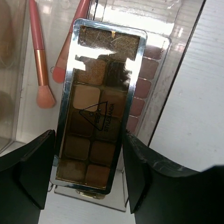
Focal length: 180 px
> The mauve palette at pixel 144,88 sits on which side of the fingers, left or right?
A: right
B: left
A
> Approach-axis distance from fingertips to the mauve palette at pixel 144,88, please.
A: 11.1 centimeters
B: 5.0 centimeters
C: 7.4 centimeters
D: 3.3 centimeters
C
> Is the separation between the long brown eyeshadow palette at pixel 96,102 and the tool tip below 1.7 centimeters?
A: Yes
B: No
B
